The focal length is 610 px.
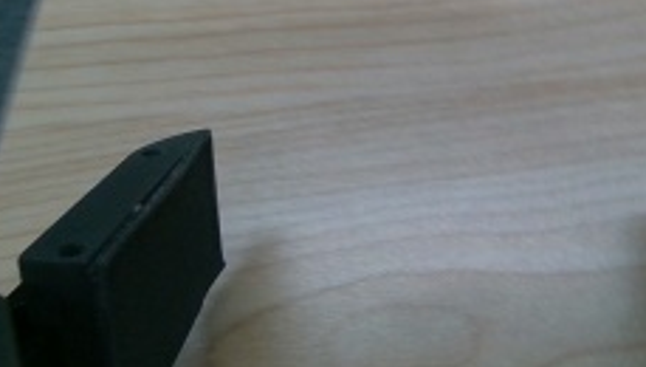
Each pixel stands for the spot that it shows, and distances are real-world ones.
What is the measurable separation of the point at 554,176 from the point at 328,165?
0.140 feet

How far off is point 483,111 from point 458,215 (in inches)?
0.89

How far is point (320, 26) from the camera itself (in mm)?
133

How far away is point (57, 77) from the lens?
13.9 cm

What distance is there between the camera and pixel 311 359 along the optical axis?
10.5 cm

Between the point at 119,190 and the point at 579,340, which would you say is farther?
the point at 579,340

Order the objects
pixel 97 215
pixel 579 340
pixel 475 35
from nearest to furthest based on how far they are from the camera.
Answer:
pixel 97 215 → pixel 579 340 → pixel 475 35

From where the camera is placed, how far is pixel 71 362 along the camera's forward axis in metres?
0.069

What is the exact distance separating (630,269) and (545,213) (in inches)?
0.67

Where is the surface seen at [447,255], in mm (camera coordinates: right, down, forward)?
(22, 13, 108)

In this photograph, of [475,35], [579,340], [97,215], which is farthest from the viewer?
[475,35]

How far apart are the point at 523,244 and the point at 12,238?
95 millimetres

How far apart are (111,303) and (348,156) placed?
0.061 meters

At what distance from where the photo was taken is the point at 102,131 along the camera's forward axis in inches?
5.15

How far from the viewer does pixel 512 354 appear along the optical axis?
0.328 ft

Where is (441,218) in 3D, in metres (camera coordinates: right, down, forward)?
(0.022, 0.006, 0.111)

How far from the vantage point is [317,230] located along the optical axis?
0.114 metres

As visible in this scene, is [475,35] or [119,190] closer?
[119,190]

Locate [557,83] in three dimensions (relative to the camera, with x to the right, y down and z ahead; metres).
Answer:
(0.047, -0.020, 0.118)

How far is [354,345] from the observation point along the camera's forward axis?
10.5 centimetres

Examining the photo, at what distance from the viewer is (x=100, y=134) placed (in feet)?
0.429

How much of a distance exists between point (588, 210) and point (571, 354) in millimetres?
26
